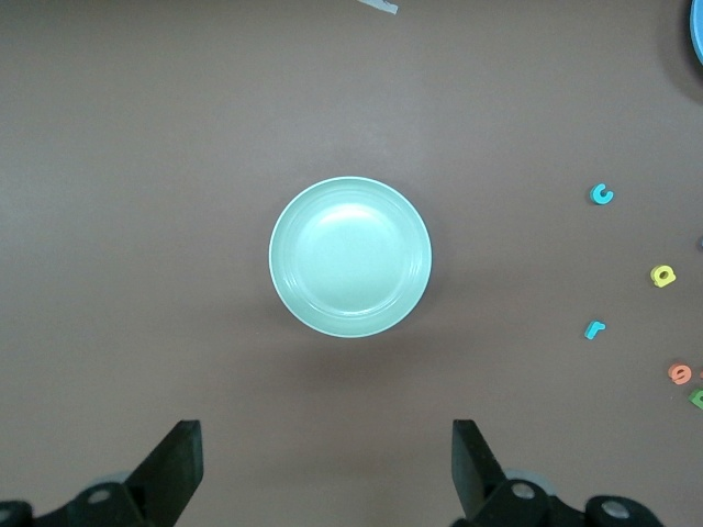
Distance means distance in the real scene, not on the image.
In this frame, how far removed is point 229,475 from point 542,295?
1.597 ft

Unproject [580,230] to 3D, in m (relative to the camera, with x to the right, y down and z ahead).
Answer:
(0.287, -0.049, 0.538)

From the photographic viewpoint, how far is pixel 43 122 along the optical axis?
52.1cm

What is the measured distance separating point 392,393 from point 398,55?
1.402 feet

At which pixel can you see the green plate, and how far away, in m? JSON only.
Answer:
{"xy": [352, 258], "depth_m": 0.534}

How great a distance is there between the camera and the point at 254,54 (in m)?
0.51

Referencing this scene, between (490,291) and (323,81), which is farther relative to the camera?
(490,291)

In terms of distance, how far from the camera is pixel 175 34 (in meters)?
0.51

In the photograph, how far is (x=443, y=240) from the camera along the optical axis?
21.26 inches

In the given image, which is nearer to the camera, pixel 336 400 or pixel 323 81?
pixel 323 81

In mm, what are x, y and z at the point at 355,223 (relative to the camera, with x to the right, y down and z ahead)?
(0, -55, 528)

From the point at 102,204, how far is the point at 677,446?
82.6 centimetres

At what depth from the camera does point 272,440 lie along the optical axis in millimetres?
576

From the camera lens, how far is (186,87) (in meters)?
0.52

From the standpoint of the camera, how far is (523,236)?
21.23 inches

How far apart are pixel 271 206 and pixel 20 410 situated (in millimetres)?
441

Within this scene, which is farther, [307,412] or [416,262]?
[307,412]

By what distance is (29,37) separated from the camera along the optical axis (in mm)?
508
